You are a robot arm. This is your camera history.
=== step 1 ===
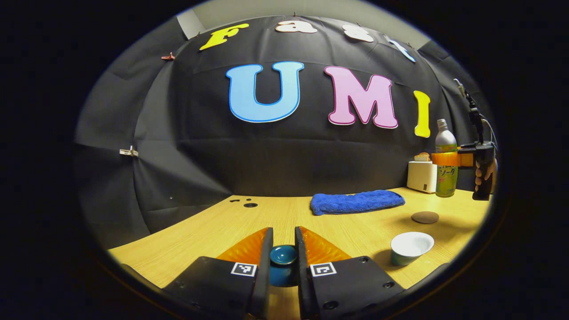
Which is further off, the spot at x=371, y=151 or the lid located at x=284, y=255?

spot at x=371, y=151

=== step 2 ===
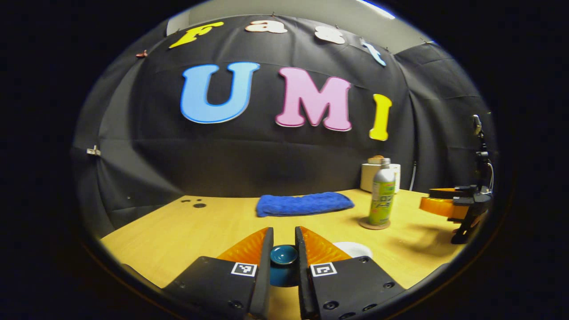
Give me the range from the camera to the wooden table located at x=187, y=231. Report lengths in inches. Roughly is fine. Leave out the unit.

11

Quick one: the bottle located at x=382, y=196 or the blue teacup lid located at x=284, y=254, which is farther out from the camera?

bottle

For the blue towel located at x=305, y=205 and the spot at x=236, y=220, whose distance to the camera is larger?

blue towel located at x=305, y=205

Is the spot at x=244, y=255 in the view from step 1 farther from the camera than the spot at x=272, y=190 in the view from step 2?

nope

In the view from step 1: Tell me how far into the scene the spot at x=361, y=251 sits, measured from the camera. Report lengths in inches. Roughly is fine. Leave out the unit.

7

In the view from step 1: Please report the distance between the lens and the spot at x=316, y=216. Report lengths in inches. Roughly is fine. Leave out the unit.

16

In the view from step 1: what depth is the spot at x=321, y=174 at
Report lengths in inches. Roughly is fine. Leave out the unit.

23

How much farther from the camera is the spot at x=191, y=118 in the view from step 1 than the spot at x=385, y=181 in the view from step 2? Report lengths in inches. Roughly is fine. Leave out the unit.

11

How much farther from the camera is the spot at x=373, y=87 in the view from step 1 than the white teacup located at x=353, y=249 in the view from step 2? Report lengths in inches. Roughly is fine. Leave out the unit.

12

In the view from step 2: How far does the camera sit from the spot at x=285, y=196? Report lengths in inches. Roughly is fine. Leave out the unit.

24

